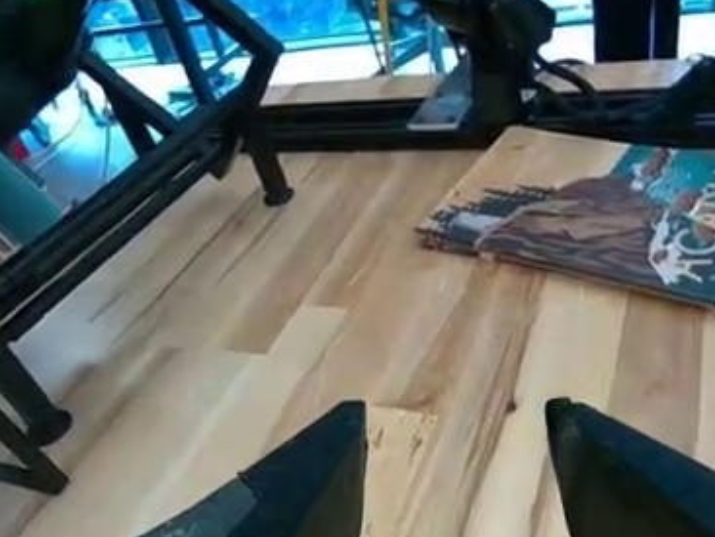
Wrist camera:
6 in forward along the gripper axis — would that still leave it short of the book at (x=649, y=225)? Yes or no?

Yes.

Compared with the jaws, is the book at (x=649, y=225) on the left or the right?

Right.

